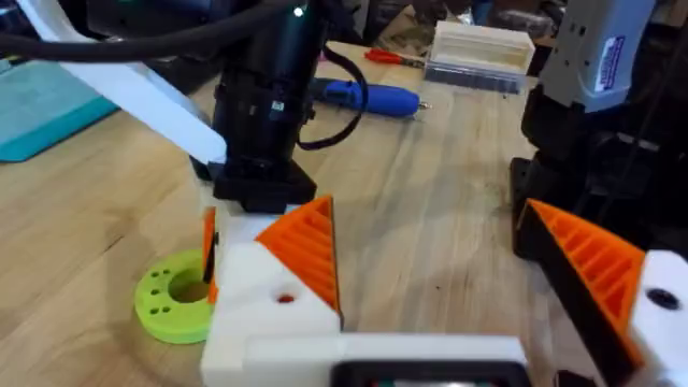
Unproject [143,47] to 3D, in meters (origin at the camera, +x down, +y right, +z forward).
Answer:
(-0.060, -0.079, 0.156)

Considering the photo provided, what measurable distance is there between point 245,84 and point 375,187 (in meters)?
0.284

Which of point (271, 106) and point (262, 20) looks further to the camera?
point (271, 106)

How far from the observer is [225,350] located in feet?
0.300

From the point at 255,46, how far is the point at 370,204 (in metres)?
0.274

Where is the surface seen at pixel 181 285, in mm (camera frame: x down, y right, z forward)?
(76, -138, 339)

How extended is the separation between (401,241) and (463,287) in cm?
7.9

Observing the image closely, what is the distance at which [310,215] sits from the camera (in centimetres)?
15.6

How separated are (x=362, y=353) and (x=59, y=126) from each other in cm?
57.9

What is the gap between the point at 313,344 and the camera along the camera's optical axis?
0.294 feet

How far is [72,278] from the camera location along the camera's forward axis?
34.5 cm

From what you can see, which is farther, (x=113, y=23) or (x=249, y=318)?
(x=113, y=23)

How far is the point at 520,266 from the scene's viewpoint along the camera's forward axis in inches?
15.83

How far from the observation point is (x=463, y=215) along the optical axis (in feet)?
1.515

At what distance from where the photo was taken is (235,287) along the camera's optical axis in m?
0.111

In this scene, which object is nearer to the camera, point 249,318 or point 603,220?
point 249,318

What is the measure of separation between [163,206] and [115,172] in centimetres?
9.9

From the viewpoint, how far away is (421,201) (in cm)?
47.6

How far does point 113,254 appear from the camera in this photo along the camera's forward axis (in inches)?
14.61

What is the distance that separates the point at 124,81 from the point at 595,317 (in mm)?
224

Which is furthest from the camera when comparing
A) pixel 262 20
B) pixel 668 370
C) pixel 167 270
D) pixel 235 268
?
pixel 167 270

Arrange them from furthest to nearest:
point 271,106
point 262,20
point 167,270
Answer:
1. point 167,270
2. point 271,106
3. point 262,20

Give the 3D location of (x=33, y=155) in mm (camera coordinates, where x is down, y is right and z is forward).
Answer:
(-53, -383, 488)
